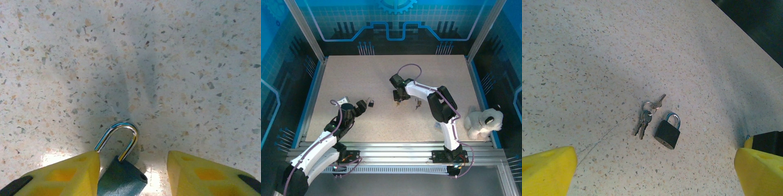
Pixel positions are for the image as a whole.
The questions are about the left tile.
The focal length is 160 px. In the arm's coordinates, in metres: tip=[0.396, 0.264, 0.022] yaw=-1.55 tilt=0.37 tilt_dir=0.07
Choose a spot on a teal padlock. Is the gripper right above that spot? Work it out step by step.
Teal padlock: pixel (120, 176)
Where the gripper would land: (133, 153)
Gap right in the image ≈ -0.007 m
Gap up in the image ≈ -0.008 m
Image right, in the arm's axes = (cos(yaw), sin(yaw)) = (cos(-1.55), sin(-1.55)) = (0.021, -1.000)
Image up, in the arm's axes = (-sin(yaw), cos(yaw)) = (1.000, 0.021)
Move = gap right * image right + gap up * image up = -0.007 * (0.021, -1.000) + (-0.008) * (1.000, 0.021) = (-0.008, 0.007) m
New position = tip + move = (0.396, 0.264) + (-0.008, 0.007) = (0.388, 0.271) m
Length of the move = sqrt((-0.008)^2 + 0.007^2) = 0.011 m
Lined up (within 0.02 m)? 0.011 < 0.02, so yes
